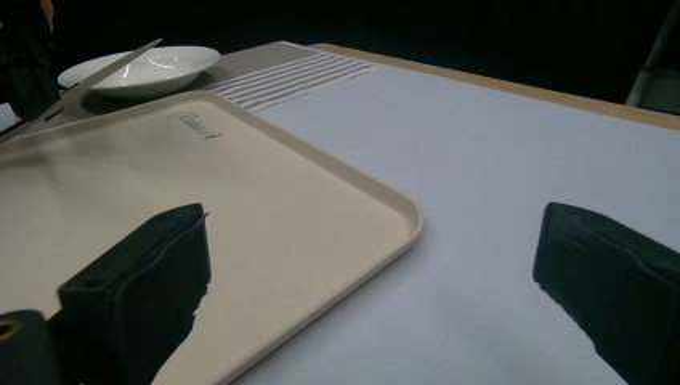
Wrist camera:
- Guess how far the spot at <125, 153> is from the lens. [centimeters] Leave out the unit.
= 34.5
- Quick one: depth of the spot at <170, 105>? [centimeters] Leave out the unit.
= 44.1
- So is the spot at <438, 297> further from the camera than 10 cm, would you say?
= yes
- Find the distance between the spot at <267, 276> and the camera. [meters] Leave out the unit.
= 0.206
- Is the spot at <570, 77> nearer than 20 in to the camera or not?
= no
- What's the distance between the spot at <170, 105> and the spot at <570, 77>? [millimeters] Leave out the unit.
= 1601
